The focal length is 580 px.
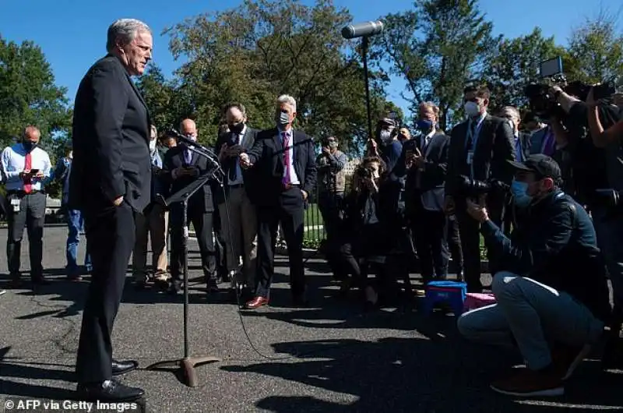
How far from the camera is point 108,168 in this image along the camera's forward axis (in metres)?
3.43

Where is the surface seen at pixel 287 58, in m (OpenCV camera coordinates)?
(-1.46, -9.10, 35.72)

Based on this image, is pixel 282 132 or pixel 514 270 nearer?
pixel 514 270

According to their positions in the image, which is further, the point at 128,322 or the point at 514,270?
the point at 128,322

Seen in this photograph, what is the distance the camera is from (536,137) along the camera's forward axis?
725 centimetres

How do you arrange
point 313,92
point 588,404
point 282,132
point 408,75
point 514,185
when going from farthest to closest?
1. point 408,75
2. point 313,92
3. point 282,132
4. point 514,185
5. point 588,404

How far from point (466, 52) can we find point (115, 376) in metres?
43.6

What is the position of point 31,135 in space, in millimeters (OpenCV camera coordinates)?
(-3769, -959, 7844)

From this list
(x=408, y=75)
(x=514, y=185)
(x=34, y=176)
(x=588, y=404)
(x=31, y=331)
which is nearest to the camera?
(x=588, y=404)

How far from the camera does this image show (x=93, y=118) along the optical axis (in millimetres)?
3426

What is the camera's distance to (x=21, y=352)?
14.9 feet

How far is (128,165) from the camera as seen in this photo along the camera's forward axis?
12.0 feet

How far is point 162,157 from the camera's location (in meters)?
8.12

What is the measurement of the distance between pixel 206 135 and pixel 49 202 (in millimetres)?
11364

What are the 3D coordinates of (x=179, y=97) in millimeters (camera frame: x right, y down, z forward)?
(-6528, -5372, 28812)

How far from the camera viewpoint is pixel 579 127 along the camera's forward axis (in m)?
4.50

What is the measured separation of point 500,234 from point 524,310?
579mm

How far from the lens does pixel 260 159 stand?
622 centimetres

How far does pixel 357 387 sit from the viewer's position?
12.1ft

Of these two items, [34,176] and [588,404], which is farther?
[34,176]

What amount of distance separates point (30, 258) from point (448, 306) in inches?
216

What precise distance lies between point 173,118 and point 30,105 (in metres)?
32.6

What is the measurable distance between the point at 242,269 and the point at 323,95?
101ft
